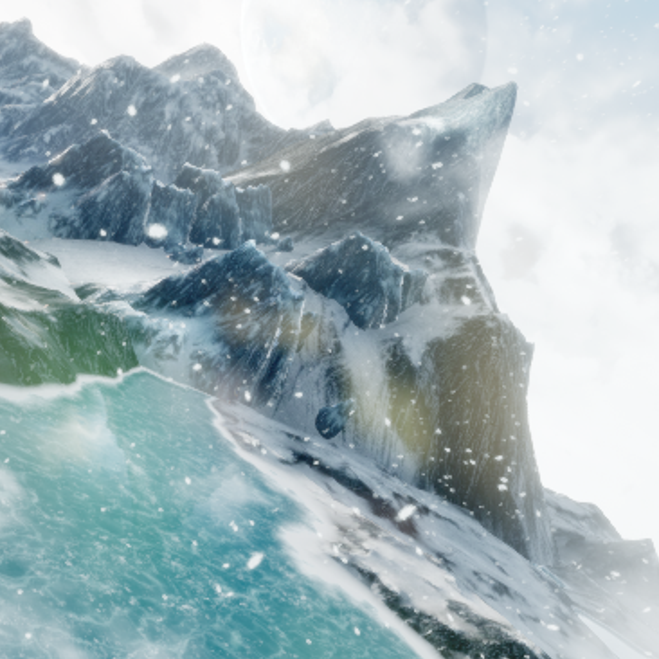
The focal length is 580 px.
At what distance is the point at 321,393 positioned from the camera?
2628 cm

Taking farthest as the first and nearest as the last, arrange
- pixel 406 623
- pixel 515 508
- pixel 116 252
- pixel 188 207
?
pixel 188 207 > pixel 116 252 > pixel 515 508 > pixel 406 623

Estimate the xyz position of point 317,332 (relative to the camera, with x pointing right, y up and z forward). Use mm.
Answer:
(-620, -248, 28933)

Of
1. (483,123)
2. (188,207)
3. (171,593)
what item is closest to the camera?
(171,593)

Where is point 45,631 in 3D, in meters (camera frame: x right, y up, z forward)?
(-2.97, -3.15, 5.56)

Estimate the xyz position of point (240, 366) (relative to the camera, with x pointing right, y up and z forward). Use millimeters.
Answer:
(-3581, -1543, 22891)

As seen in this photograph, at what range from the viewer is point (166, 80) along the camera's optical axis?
81861 millimetres

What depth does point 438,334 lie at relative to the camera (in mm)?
33174

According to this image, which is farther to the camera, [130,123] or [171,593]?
[130,123]

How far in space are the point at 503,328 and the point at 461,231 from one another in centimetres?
1463

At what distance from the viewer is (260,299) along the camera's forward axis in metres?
25.6

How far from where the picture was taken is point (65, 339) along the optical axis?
14.7 meters

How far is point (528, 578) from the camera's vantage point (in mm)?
20903

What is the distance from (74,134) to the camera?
7282 cm

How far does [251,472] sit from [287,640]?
717 cm

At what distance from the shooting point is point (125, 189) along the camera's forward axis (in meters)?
33.5

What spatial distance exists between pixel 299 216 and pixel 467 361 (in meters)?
20.0

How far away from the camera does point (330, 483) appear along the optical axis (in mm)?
17657

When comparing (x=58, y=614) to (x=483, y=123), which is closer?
(x=58, y=614)

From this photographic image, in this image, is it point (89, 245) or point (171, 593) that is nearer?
point (171, 593)

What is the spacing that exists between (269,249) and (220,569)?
112 feet

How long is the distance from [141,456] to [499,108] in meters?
55.9

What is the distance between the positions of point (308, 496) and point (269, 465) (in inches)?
60.4
